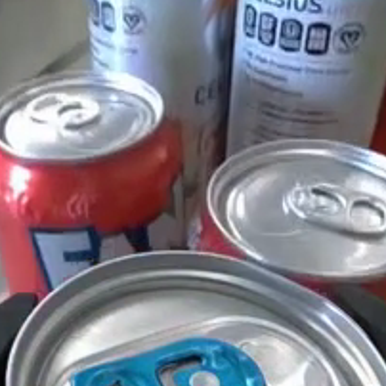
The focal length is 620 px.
370 mm — is pixel (119, 79) closer than that to the camera?
a. No
b. Yes
b
600 mm — is pixel (186, 121) closer than that to the camera?
a. Yes
b. No
a
500 mm — is pixel (342, 10) closer than that to the camera?
a. No
b. Yes
b
